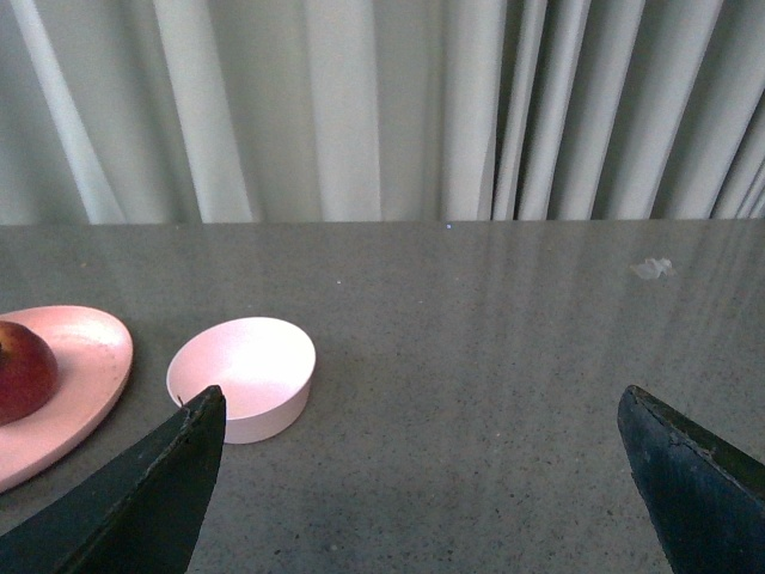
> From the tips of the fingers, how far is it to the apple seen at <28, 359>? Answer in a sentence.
From the fingertips, the distance to the apple seen at <28, 359> comes to 40.8 centimeters.
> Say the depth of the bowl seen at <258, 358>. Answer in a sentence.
The picture puts the bowl seen at <258, 358> at a depth of 44.1 centimeters.
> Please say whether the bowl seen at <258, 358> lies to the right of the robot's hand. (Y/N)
N
